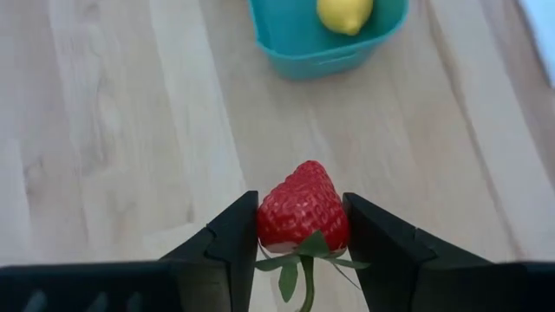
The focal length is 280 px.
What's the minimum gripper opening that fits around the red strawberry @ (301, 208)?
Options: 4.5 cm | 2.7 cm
2.7 cm
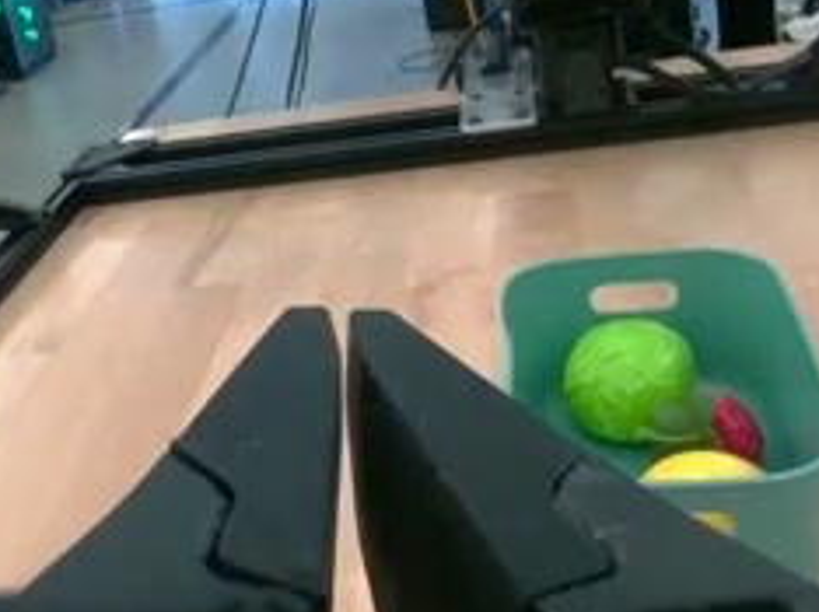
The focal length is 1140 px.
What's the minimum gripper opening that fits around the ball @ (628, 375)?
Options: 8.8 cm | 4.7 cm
4.7 cm
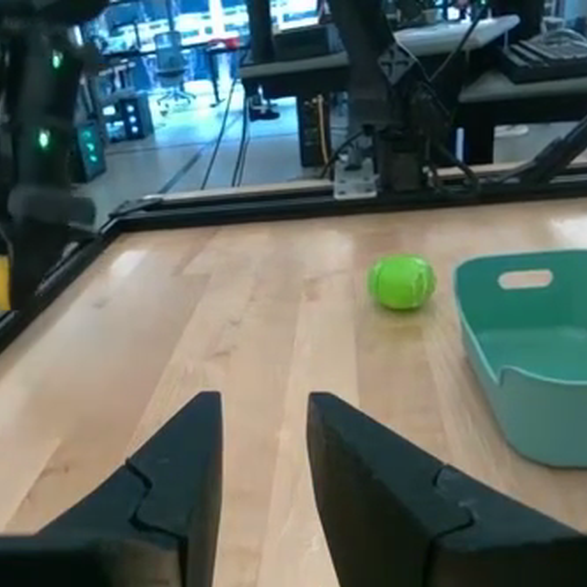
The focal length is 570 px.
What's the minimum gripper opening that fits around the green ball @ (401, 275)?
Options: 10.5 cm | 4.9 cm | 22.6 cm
4.9 cm
